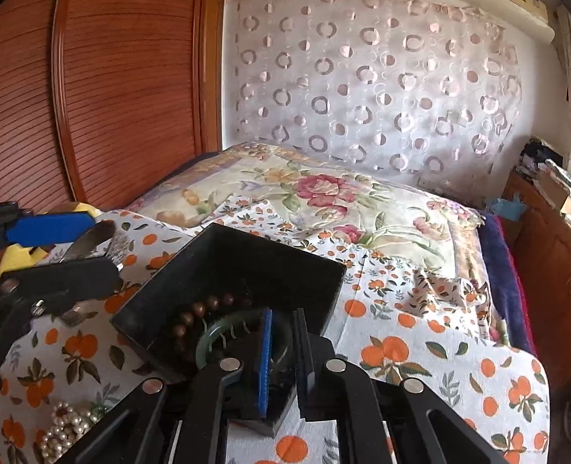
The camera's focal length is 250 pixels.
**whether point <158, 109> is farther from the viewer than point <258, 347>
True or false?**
True.

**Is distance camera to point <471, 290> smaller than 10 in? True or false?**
False.

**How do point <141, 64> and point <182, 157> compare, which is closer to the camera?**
point <141, 64>

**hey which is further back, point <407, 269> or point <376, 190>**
point <376, 190>

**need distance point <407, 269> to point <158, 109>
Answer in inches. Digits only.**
44.2

